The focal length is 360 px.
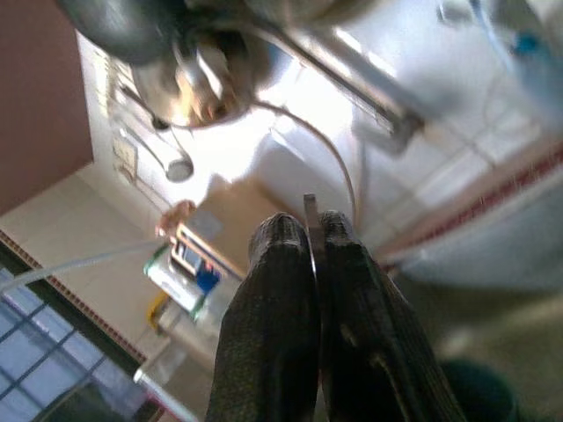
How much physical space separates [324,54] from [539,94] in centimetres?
25.3

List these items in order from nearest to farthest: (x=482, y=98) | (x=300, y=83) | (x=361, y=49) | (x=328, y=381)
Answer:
(x=328, y=381)
(x=482, y=98)
(x=361, y=49)
(x=300, y=83)

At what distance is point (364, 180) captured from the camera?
56.0 cm

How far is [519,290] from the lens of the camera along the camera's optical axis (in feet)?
1.308

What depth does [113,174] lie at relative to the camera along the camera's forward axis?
3.439 ft

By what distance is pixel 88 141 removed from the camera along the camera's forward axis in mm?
967

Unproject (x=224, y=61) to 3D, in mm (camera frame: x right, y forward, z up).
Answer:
(-54, 344, 141)

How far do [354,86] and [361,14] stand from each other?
82 millimetres

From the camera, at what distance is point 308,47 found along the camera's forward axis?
466 millimetres

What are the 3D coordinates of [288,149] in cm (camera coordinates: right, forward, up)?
(1.4, 61.6, 9.9)

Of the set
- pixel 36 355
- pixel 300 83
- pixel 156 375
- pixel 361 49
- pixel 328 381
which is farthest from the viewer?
pixel 36 355

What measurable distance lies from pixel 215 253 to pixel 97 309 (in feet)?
2.318

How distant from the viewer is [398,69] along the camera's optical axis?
16.96 inches

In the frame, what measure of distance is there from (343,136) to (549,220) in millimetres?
284

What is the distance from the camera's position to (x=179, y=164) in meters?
0.802

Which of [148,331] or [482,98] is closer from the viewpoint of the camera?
[482,98]

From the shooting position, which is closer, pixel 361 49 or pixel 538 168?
pixel 538 168

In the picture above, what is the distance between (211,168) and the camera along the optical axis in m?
0.787

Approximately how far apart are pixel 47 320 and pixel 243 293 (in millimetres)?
1300

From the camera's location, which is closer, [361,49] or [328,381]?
[328,381]

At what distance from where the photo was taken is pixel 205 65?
1.058 feet

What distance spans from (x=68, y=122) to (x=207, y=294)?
62.5 cm

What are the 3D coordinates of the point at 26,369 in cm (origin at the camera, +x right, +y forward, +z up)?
(-74.9, 104.7, -48.1)
